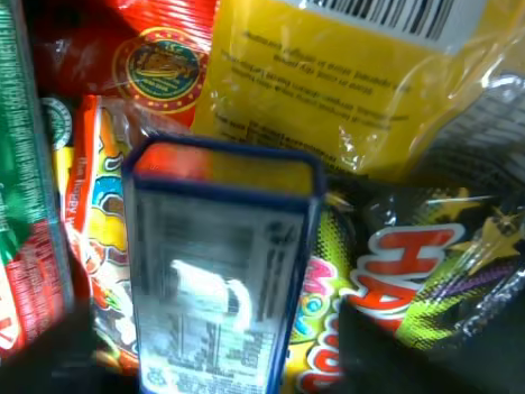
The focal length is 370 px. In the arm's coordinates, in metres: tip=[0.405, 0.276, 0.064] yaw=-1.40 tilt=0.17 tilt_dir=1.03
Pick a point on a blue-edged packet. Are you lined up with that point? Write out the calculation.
Blue-edged packet: at (213, 269)
Going straight down, the gripper lands at: (209, 324)
Error right in the image ≈ 0.002 m
Error up in the image ≈ 0.026 m
Image right, in the arm's axes = (cos(yaw), sin(yaw)) = (cos(-1.40), sin(-1.40)) = (0.170, -0.985)
Image up, in the arm's axes = (-sin(yaw), cos(yaw)) = (0.985, 0.170)
Move = error right · image right + error up · image up = 0.002 · (0.170, -0.985) + 0.026 · (0.985, 0.170) = (0.026, 0.002) m
Goal = tip + move = (0.405, 0.276) + (0.026, 0.002) = (0.431, 0.278) m
Length of the move = √(0.026² + 0.002²) = 0.026 m
Lined up (within 0.02 m)? 0.026 ≥ 0.02, so no
